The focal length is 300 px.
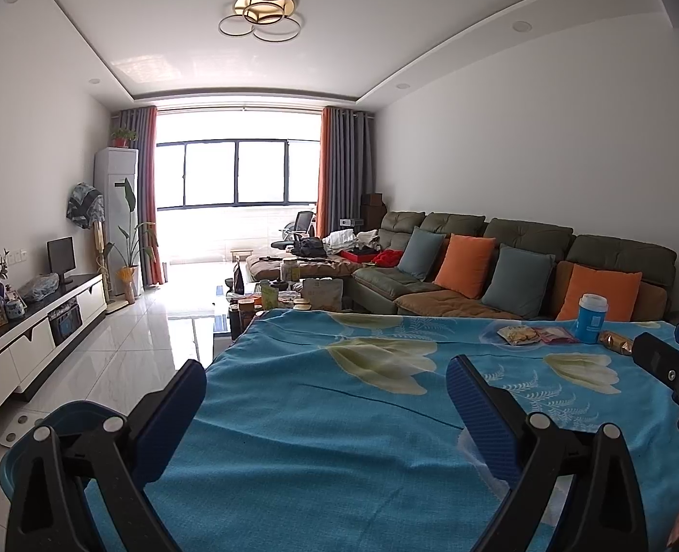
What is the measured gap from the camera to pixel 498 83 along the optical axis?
5.721 ft

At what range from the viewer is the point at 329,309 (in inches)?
46.45

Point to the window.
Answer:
(234, 170)

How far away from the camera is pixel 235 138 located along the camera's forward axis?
4.025 meters

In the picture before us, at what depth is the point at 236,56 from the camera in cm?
208.2

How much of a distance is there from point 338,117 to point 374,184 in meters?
1.015

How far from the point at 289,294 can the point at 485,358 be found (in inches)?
40.95

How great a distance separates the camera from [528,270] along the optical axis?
1354 millimetres

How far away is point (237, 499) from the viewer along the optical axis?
14.0 centimetres

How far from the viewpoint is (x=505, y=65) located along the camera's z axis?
162.1 cm

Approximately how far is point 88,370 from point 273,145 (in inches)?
158.44

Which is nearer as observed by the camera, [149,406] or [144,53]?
[149,406]

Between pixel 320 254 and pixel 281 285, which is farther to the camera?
pixel 320 254

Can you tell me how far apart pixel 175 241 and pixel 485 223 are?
4.097 m

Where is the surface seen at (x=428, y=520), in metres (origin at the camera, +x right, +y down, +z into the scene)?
(0.056, 0.149, 0.131)

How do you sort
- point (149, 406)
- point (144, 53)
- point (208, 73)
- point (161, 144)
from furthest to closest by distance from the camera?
point (161, 144) → point (208, 73) → point (144, 53) → point (149, 406)

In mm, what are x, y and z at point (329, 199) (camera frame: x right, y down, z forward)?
(-123, -959, 3653)

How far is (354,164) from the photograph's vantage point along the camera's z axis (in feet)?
12.022
